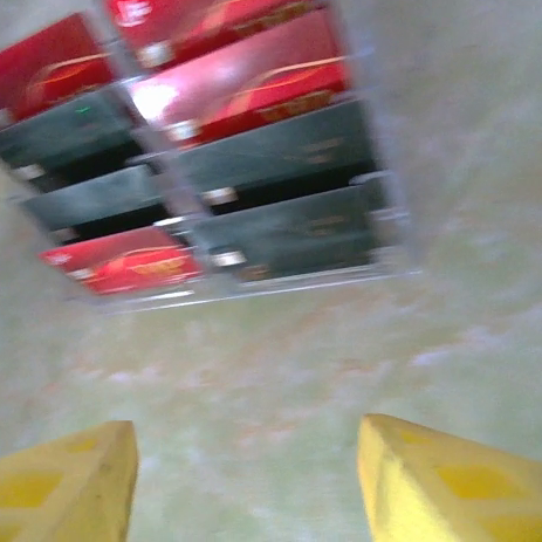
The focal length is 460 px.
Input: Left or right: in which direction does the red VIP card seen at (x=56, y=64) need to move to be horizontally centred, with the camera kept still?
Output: right
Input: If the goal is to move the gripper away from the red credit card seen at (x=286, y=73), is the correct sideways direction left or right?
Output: left
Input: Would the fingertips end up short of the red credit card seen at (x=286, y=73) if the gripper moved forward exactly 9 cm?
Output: yes
